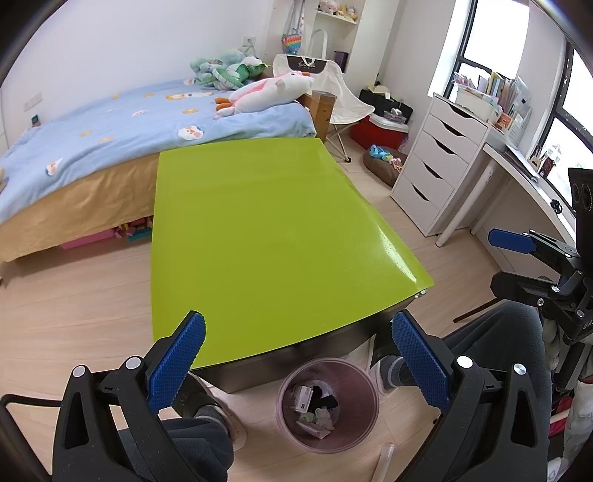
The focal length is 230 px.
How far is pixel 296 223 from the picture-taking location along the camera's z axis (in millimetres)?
414

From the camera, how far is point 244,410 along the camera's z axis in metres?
0.490

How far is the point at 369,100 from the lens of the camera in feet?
4.873

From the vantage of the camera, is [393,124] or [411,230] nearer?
[411,230]

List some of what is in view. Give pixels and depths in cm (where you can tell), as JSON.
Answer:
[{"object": "round pinkish bin", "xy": [328, 404], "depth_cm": 51.0}, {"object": "white soft toy", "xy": [267, 91], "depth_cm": 63.4}, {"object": "table", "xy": [259, 230], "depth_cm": 38.7}, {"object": "folding chair", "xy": [345, 96], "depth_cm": 129.8}, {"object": "bed", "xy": [111, 126]}]

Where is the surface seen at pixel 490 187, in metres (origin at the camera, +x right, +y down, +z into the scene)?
(1.101, -0.368, 0.931)

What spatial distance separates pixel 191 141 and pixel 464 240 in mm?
1505

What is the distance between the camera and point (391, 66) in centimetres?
140.1

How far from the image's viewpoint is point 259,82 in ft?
2.317

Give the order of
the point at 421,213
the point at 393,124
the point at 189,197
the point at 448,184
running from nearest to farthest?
1. the point at 189,197
2. the point at 448,184
3. the point at 421,213
4. the point at 393,124

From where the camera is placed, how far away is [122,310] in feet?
1.907

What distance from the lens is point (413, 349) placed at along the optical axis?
0.084m

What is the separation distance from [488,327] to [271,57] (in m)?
1.721

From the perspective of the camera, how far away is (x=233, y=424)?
40.9 cm

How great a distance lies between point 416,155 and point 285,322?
3.691ft

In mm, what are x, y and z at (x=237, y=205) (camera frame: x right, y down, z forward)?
(-119, -89, 422)

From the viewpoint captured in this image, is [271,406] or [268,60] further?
[268,60]

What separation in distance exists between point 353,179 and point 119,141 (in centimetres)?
122.0
